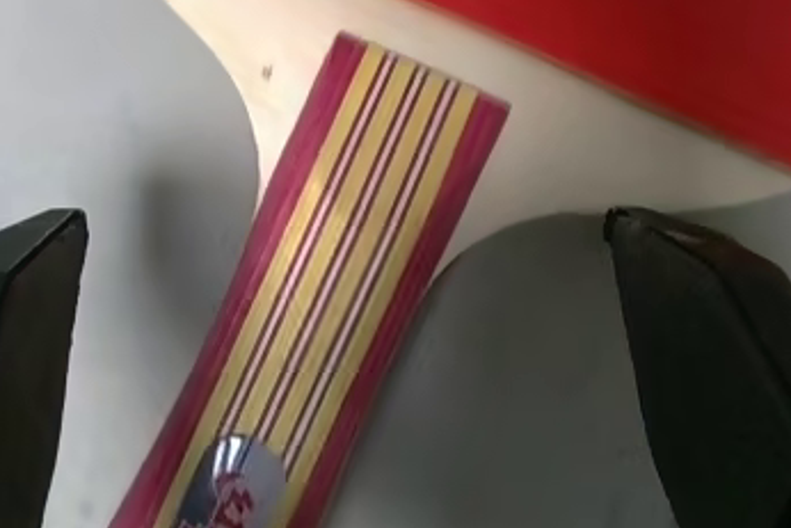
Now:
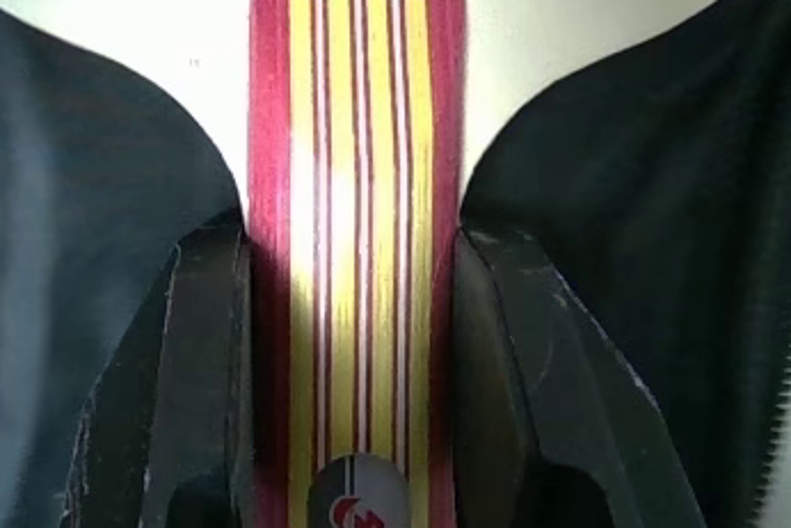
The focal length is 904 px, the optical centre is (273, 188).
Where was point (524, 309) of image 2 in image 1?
on the gripper
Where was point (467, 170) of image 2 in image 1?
moved
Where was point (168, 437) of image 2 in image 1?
on the gripper
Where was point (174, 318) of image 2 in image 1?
on the gripper
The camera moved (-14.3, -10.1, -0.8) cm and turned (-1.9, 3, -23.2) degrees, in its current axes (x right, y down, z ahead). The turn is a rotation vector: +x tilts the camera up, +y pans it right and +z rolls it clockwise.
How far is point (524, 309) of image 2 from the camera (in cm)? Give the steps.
Match in image 1: it moves with the camera, so can't triangulate
Depth ≈ 10.2 cm
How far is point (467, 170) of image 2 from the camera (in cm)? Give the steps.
Match in image 1: it moved, so can't triangulate
Depth ≈ 12.2 cm
